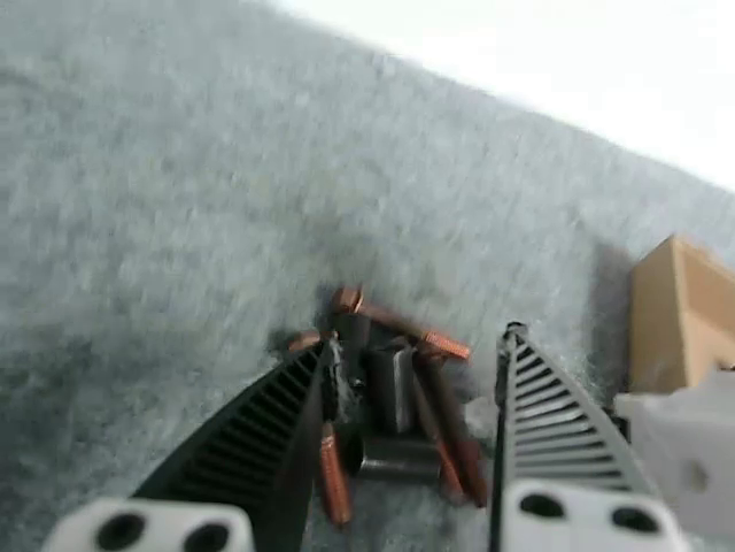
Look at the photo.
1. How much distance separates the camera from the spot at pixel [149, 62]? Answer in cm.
approx. 30.3 centimetres
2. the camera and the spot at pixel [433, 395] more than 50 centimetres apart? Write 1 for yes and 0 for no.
0
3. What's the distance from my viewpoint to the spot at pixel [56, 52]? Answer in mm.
approx. 276 millimetres
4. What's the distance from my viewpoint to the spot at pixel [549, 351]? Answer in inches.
approx. 11.6 inches
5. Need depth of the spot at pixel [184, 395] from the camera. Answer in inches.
approx. 7.5 inches
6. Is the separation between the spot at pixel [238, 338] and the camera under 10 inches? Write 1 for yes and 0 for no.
1
